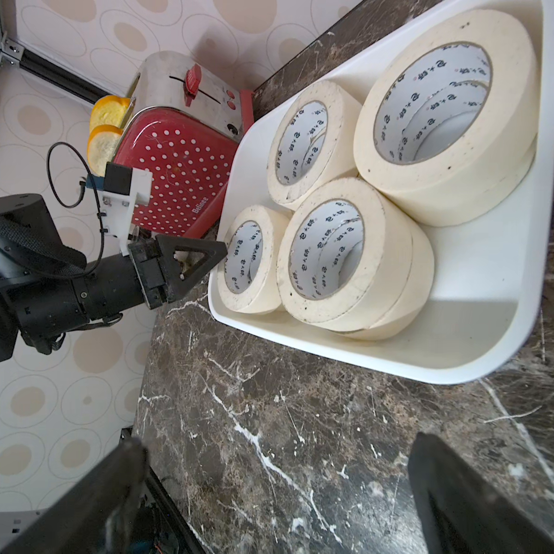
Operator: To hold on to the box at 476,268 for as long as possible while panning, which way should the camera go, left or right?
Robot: right
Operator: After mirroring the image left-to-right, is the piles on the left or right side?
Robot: left
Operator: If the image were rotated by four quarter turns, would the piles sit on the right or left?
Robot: right
